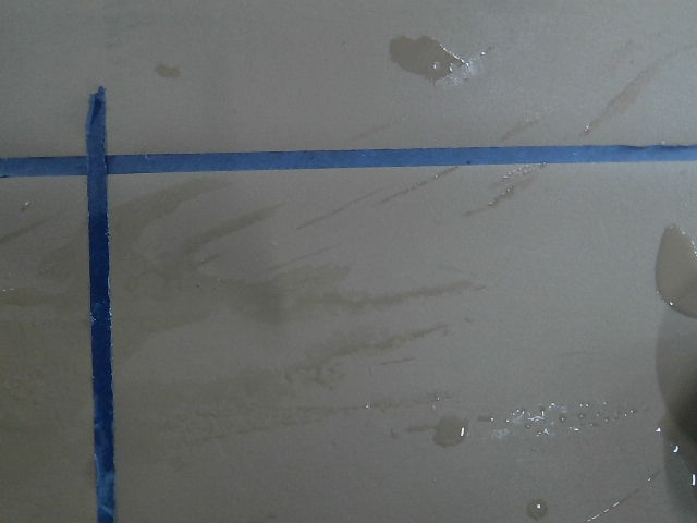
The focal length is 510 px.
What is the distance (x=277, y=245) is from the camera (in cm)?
27.3

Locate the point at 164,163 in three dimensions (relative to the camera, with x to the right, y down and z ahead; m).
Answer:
(-0.097, -0.053, 0.268)

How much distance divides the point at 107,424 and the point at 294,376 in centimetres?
9.9

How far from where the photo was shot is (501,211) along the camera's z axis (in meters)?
0.285

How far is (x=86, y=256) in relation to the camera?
0.263m

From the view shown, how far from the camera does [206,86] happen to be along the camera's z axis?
10.70 inches

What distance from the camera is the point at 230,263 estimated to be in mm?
270

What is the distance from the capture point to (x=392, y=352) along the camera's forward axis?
0.907 ft

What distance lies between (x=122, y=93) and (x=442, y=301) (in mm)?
205

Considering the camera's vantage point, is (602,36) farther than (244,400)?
Yes

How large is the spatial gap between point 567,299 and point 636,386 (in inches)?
2.53

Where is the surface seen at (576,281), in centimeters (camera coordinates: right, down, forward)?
(12.9, 1.0, 28.8)

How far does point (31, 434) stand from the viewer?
25.8 centimetres

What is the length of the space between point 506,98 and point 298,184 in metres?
0.128

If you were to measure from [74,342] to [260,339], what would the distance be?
9.5 centimetres

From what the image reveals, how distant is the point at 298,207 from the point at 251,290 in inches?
2.02

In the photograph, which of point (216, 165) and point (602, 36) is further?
point (602, 36)

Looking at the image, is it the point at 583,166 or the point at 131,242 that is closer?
the point at 131,242

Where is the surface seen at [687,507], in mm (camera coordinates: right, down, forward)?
(195, 140, 289)

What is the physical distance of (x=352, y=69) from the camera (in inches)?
11.01

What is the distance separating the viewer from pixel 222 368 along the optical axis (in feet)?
0.878
